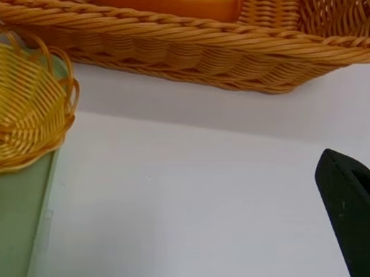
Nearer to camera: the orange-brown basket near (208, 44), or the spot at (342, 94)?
The orange-brown basket near (208, 44)

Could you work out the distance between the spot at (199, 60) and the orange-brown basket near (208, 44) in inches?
About 1.9 in

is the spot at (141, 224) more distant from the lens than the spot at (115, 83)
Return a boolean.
False

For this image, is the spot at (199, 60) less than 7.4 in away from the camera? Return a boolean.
False

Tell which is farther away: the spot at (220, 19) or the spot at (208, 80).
The spot at (208, 80)

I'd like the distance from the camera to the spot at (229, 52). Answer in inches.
About 12.7 in

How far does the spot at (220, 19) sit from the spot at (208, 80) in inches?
About 2.7 in

